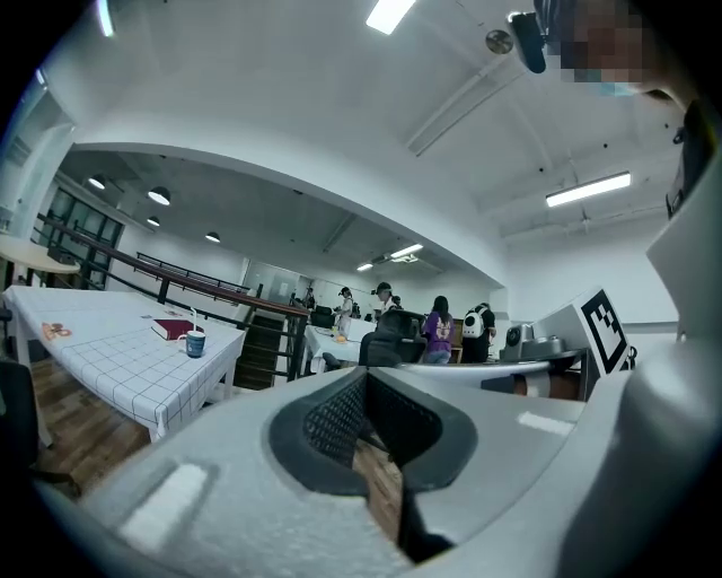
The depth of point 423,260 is 4.626 m.
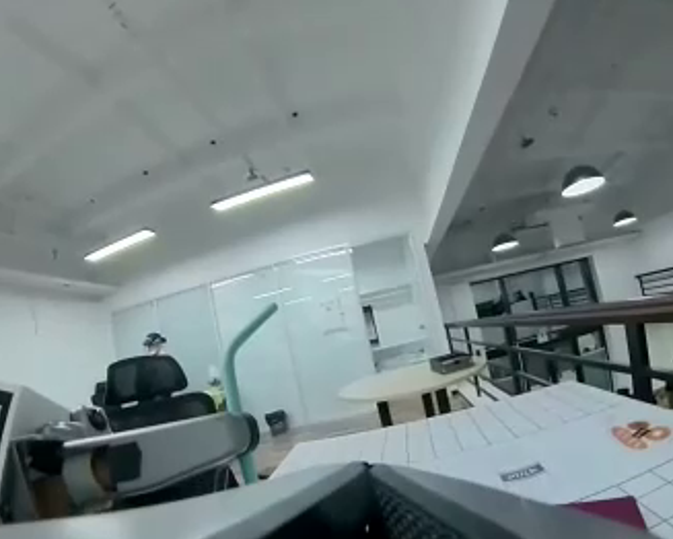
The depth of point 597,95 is 2.808 m.
